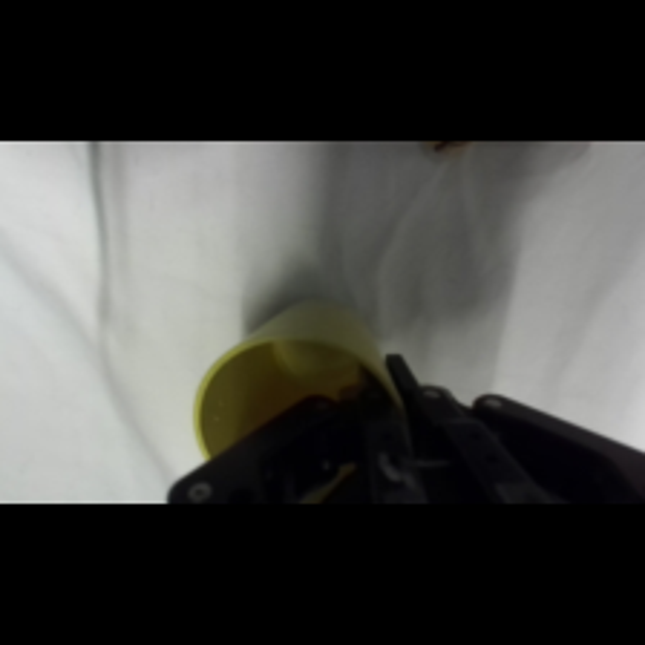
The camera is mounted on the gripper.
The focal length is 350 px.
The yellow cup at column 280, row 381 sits 18.7 cm from the camera.
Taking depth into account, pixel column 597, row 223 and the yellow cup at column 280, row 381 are 18.9 cm apart.
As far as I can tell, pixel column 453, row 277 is 19.5 cm from the camera.
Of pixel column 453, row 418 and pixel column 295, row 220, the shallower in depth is pixel column 453, row 418.
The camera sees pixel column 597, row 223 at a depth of 18.6 cm.
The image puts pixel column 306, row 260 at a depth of 19.3 cm.
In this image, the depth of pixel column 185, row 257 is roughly 19.3 cm.
